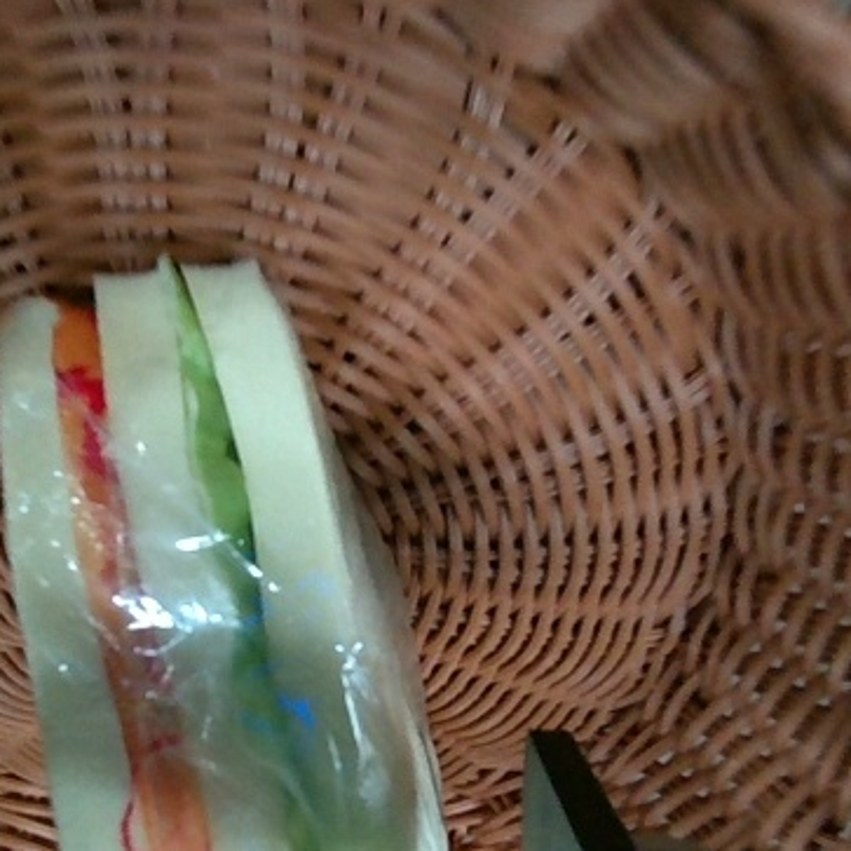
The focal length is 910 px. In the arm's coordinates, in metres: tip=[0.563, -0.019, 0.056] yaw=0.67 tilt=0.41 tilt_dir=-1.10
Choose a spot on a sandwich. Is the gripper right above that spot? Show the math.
Sandwich: pixel (207, 674)
Spot straight below the gripper: (292, 584)
Error right in the image: about -0.004 m
Error up in the image: about 0.035 m (measured in the arm's xy plane; from this camera angle, the point appears below the landing spot)
Image right, in the arm's axes = (cos(yaw), sin(yaw)) = (cos(0.67), sin(0.67)) = (0.784, 0.621)
Image up, in the arm's axes = (-sin(yaw), cos(yaw)) = (-0.621, 0.784)
Move = error right * image right + error up * image up = -0.004 * (0.784, 0.621) + 0.035 * (-0.621, 0.784) = (-0.025, 0.025) m
Target = tip + move = (0.563, -0.019) + (-0.025, 0.025) = (0.538, 0.006) m
Distance to move = sqrt((-0.025)^2 + 0.025^2) = 0.035 m
Lined up (within 0.02 m)? 0.035 >= 0.02, so no
